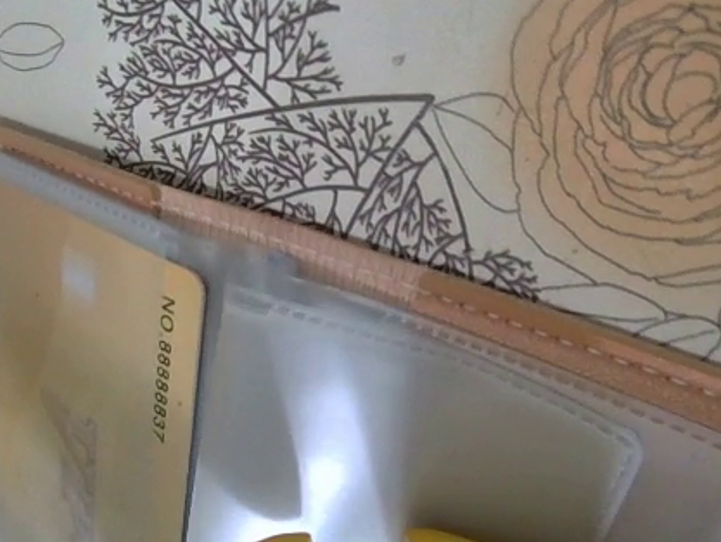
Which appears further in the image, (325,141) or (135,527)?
(135,527)

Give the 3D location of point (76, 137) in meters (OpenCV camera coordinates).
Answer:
(-0.050, -0.024, 0.120)

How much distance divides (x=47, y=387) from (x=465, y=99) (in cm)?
10.4

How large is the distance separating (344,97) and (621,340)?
0.150 feet

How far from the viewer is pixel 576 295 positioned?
0.254ft

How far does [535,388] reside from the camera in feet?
0.26

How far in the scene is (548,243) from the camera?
7.8 cm

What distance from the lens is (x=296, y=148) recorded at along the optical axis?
0.10 metres

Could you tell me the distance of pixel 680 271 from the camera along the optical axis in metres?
0.07

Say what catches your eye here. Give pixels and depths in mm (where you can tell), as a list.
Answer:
- holder [625, 348]: 74 mm
- upright clear sleeve [436, 428]

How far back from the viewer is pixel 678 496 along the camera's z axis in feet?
0.24

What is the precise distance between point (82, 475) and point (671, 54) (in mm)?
126

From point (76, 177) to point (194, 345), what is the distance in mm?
39

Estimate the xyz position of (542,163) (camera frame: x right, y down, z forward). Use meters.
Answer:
(0.020, -0.012, 0.077)

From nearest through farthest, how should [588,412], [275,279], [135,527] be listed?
1. [588,412]
2. [275,279]
3. [135,527]

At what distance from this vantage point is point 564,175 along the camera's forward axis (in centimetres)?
7.6

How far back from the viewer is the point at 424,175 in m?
0.09
